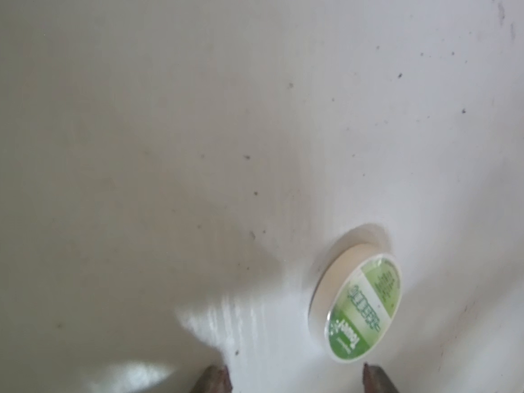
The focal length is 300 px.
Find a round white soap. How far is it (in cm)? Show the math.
Location: (357, 295)
Endpoints: (326, 350), (385, 252)
Apparent size = √((385 - 326)² + (350 - 252)²) = 114 px
Real size ≈ 4.1 cm
Depth = focal length × real size / apparent size = 300 × 4.1 / 114 = 10.8 cm
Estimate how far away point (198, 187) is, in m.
0.07
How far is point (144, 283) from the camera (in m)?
0.07
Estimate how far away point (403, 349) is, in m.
0.17
